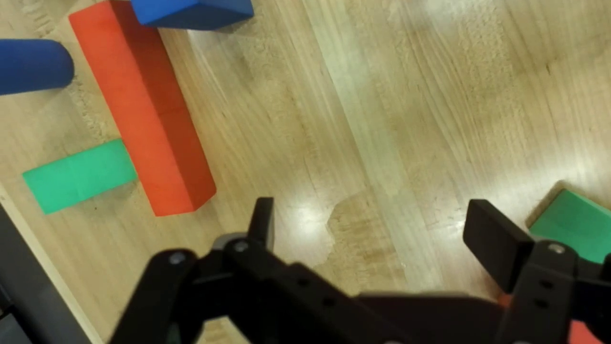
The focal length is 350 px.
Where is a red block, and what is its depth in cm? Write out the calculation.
Position in the image: (142, 110)
Edge pixels: (114, 120), (181, 91)
Span in pixels = √((181 - 114)² + (120 - 91)²) = 73 px
Real span ≈ 5.1 cm
Depth = focal length · real span / span in pixels = 350 · 5.1 / 73 = 24.5 cm
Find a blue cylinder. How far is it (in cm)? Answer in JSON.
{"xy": [33, 65], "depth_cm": 25.2}
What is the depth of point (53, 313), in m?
1.930
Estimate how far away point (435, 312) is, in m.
0.088
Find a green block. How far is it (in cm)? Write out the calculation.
Position in the image: (81, 174)
Edge pixels: (71, 154), (88, 199)
Span in pixels = √((88 - 71)² + (199 - 154)²) = 48 px
Real span ≈ 3.7 cm
Depth = focal length · real span / span in pixels = 350 · 3.7 / 48 = 27.0 cm
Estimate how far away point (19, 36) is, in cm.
28.6
